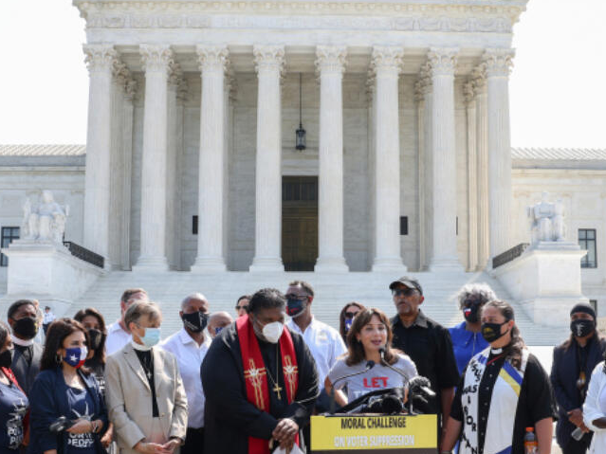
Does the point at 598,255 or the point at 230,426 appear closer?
the point at 230,426

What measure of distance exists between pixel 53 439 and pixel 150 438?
79cm

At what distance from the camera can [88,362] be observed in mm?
6513

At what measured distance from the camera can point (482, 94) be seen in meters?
37.3

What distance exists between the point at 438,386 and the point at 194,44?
29088 millimetres

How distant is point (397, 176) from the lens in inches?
1326

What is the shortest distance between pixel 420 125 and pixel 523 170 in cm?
1036

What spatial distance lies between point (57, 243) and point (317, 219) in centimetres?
1598

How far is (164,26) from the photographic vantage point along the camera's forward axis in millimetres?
34162

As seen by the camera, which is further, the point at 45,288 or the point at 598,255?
the point at 598,255

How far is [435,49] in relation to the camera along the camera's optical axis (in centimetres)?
3398

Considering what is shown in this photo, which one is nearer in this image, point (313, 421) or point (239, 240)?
point (313, 421)

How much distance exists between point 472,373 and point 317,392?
1.32 meters

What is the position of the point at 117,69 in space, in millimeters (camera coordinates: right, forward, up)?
(-8243, 35252, 6952)

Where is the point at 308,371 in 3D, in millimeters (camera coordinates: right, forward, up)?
(48, 6482, -1216)

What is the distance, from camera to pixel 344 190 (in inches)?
1560

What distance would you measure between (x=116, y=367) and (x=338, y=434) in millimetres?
1906

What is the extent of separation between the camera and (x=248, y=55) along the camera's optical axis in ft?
116

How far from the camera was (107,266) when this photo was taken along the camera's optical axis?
33168mm

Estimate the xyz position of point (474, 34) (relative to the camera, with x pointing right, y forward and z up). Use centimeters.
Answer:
(745, 3418, 831)

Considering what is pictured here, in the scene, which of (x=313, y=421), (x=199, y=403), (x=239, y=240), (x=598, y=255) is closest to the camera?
(x=313, y=421)

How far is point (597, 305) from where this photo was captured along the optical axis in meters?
45.2

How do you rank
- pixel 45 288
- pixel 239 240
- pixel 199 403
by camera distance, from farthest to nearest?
pixel 239 240, pixel 45 288, pixel 199 403
